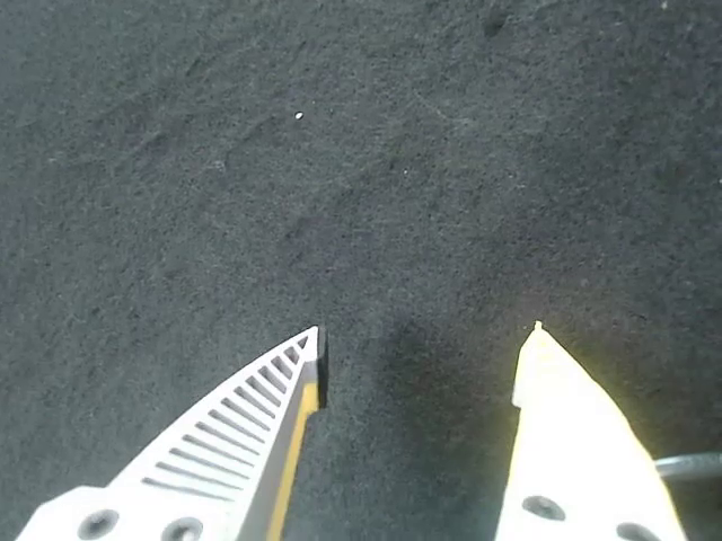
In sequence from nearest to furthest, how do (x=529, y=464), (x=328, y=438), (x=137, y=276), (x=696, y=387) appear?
1. (x=529, y=464)
2. (x=696, y=387)
3. (x=328, y=438)
4. (x=137, y=276)

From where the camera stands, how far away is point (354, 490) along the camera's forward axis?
14.0 centimetres

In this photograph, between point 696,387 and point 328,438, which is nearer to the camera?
point 696,387

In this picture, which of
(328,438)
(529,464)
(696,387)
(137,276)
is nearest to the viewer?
(529,464)

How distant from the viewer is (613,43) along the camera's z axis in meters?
0.14

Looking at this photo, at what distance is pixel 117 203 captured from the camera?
0.17m

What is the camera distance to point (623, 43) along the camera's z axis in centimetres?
13.7

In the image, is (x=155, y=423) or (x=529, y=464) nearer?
(x=529, y=464)

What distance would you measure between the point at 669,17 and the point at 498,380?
0.348ft

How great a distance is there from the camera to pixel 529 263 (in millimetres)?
136

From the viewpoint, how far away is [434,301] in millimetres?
141

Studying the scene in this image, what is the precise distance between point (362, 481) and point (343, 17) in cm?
13.8

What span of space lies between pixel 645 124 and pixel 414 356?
86 millimetres

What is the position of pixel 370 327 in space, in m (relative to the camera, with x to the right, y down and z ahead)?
(0.006, 0.018, 0.145)

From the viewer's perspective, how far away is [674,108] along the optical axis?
5.19 inches

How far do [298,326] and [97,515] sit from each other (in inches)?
3.19

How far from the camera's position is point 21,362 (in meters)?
0.17

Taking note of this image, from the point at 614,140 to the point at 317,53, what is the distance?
0.09 m

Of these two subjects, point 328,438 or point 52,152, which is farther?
point 52,152

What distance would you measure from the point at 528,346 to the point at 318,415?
0.06 metres

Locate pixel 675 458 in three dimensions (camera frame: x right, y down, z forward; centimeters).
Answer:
(7.8, 4.6, 12.2)

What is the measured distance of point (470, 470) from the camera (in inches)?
5.25

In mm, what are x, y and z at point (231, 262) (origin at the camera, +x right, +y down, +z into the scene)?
(-36, -1, 159)
